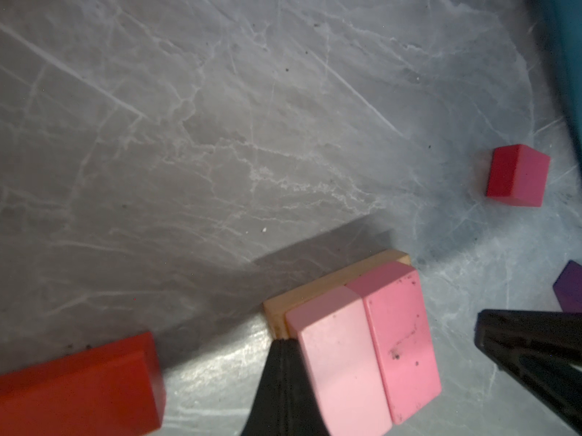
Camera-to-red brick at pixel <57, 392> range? 7.8cm
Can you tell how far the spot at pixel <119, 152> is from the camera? 9.1cm
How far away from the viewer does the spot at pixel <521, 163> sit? 14.9cm
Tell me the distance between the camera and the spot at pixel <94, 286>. 9.2cm
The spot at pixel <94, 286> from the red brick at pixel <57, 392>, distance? 3.2cm
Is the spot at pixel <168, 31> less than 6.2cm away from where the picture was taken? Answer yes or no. no
